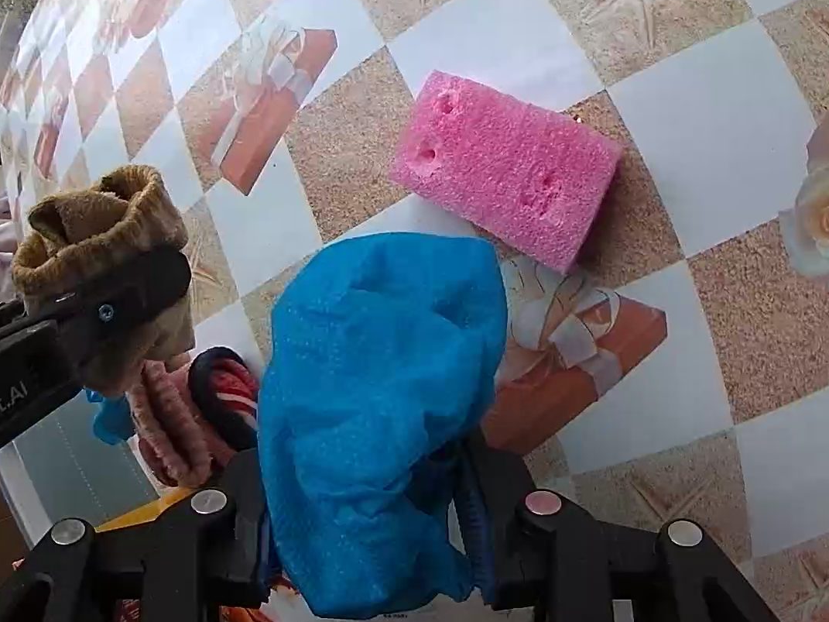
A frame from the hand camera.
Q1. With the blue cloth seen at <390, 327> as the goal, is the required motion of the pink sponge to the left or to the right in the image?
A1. left

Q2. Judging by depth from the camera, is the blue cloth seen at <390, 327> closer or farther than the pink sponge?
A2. closer

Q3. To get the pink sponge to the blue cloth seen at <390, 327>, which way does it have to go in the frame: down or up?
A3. down

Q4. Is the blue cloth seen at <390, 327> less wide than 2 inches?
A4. Yes.

